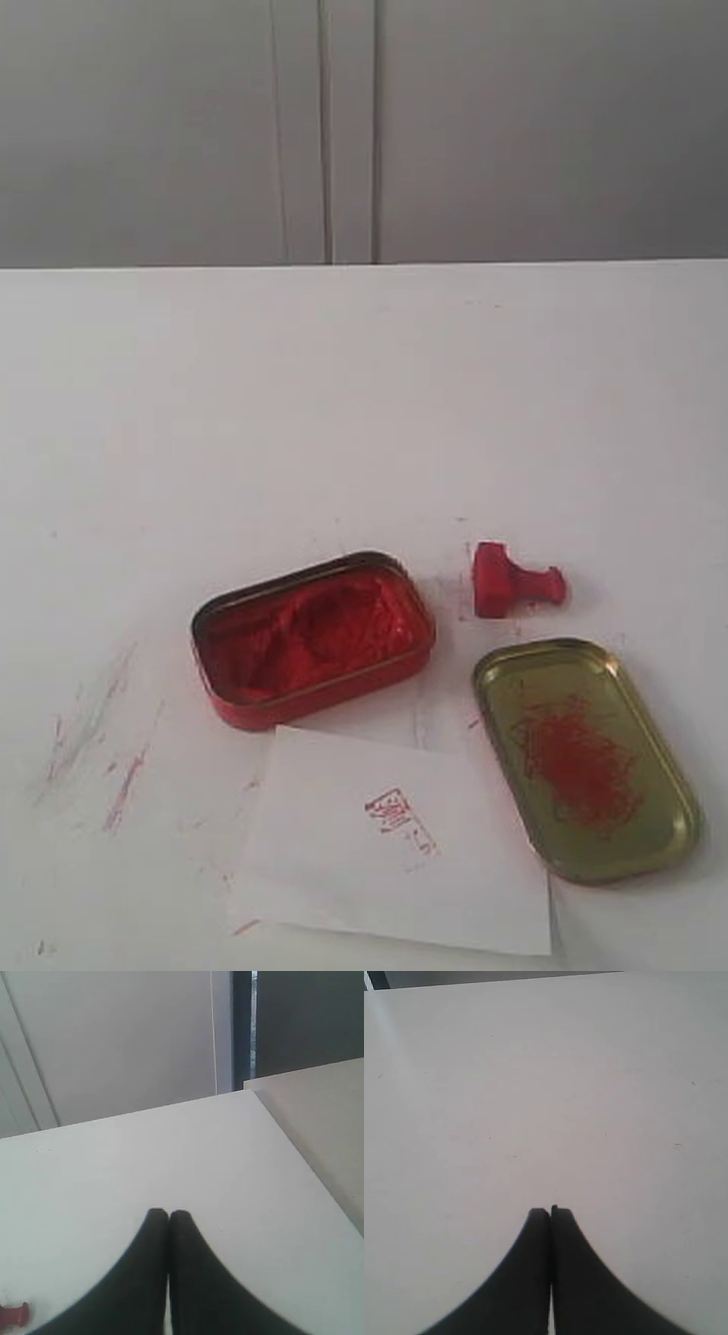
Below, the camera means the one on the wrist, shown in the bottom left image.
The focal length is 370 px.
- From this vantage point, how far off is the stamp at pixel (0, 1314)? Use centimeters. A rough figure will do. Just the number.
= 45
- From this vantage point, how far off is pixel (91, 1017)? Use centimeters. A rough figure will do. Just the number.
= 84
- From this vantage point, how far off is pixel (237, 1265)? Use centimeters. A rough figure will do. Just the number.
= 48
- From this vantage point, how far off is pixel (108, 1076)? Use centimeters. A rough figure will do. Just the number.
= 93
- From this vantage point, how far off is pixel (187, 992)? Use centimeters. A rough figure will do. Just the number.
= 86
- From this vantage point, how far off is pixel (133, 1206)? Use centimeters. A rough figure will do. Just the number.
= 58
